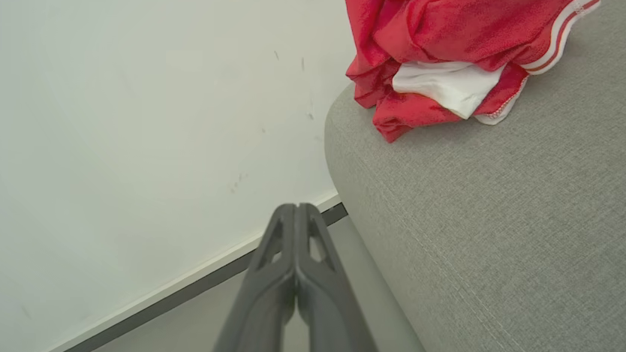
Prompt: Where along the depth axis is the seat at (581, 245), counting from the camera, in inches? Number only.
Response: 8

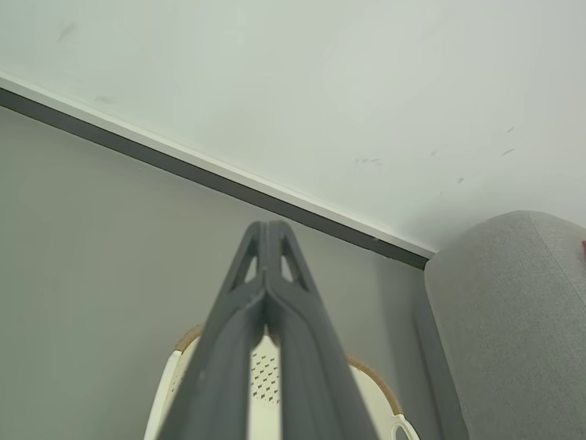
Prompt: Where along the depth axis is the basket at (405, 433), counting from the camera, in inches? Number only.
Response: 18

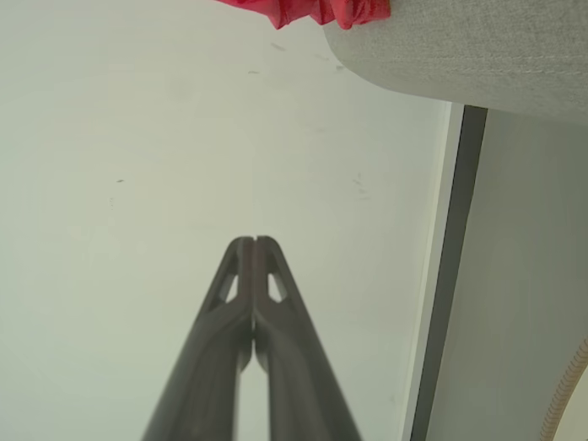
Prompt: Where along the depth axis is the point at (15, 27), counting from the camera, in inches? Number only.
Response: 20

